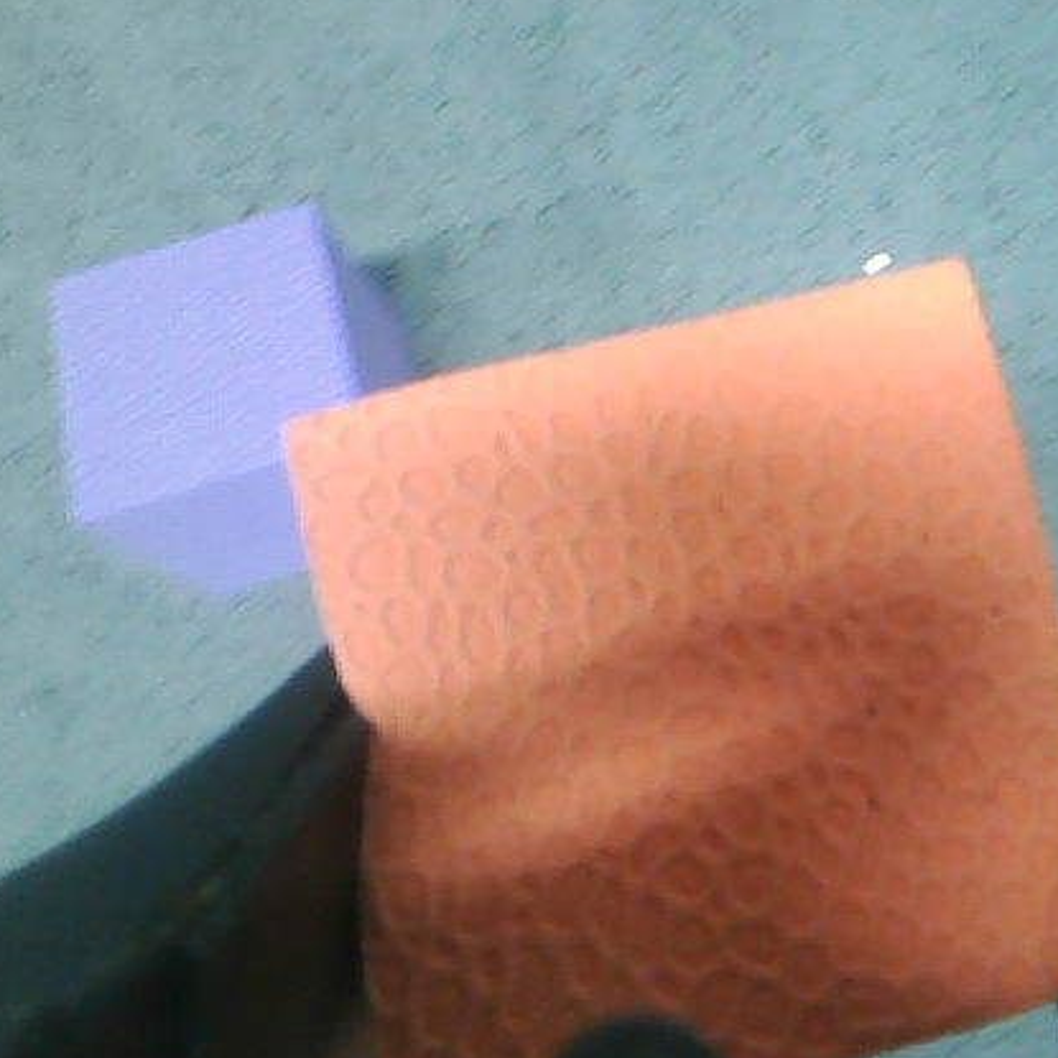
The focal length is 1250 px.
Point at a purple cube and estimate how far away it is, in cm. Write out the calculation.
Location: (225, 332)
Edges: (181, 243), (284, 574)
Size in the image = √((284 − 181)² + (574 − 243)²) = 347 px
Physical size ≈ 8.0 cm
Distance from the camera = focal length × physical size ÷ size in the image = 1250 × 8.0 ÷ 347 = 28.8 cm
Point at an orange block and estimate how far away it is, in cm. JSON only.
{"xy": [692, 610], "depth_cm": 9.7}
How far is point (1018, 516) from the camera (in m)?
0.100
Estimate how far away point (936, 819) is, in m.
0.095
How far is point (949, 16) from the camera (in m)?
0.351
